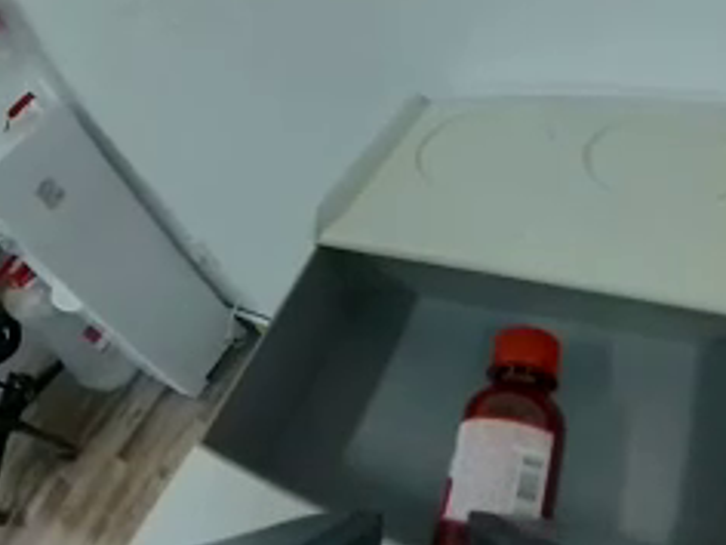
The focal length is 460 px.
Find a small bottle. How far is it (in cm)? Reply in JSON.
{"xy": [515, 426], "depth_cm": 18.6}
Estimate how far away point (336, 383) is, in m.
0.275
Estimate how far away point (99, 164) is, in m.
0.925
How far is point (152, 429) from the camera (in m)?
1.214
